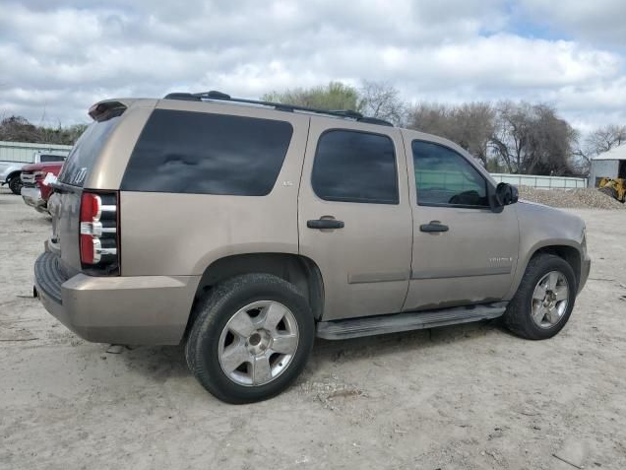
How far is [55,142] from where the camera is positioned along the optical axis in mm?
38818

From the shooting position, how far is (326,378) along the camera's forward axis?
4.00m

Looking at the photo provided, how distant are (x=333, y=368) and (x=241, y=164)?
5.77ft

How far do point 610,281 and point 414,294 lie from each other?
5.22 meters

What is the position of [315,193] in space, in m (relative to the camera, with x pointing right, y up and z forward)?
(0.02, 0.28, 3.73)

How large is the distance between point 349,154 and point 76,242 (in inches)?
77.3

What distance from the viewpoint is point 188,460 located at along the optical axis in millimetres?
2862

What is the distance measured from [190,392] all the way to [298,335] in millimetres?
829

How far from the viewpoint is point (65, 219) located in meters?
3.44

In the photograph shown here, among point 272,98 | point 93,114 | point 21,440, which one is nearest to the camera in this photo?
point 21,440

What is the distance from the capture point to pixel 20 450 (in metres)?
2.88

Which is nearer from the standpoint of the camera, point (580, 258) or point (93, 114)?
point (93, 114)

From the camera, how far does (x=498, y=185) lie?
15.5 ft

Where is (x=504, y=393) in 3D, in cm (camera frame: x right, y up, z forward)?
(136, -112, 385)

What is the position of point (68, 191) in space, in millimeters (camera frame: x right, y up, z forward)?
(-1549, 274, 3440)

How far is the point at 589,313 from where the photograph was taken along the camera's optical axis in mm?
6124

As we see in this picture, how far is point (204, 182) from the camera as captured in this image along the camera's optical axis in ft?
11.0

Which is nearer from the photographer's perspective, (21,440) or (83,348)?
(21,440)

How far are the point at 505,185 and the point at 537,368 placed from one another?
5.01 ft

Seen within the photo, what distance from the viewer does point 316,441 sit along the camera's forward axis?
310cm

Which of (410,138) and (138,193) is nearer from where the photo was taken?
(138,193)

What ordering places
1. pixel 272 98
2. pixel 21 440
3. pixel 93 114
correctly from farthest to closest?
pixel 272 98 → pixel 93 114 → pixel 21 440

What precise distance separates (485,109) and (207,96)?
2370 inches
